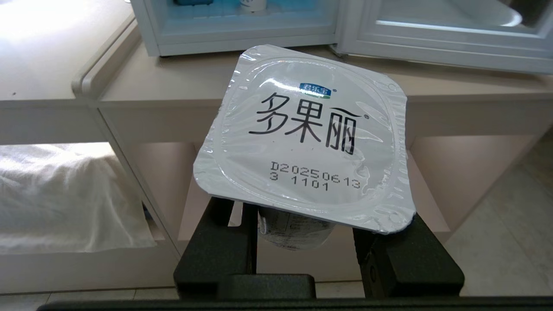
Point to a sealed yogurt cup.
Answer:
[303,142]

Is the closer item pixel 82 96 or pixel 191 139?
pixel 82 96

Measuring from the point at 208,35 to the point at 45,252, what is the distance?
0.790m

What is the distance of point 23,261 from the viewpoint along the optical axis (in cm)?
85.2

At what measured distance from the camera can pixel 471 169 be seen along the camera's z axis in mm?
727

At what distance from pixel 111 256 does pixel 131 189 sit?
0.852 ft

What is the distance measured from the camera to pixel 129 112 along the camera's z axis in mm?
469

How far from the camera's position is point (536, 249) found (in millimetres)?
1217

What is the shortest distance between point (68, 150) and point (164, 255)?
40.7 cm

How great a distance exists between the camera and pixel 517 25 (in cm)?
50.7

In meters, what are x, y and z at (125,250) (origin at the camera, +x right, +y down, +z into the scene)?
(-0.453, 0.281, 0.834)

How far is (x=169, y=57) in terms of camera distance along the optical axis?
0.538 meters

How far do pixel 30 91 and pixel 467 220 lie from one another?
1.587 meters

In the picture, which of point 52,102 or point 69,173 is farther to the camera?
point 69,173

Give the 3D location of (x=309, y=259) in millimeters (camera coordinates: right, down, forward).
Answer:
(108, 343, 933)

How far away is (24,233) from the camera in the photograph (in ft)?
2.614

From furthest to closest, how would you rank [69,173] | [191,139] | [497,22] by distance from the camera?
[69,173] → [497,22] → [191,139]

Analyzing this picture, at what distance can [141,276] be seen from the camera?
981 mm
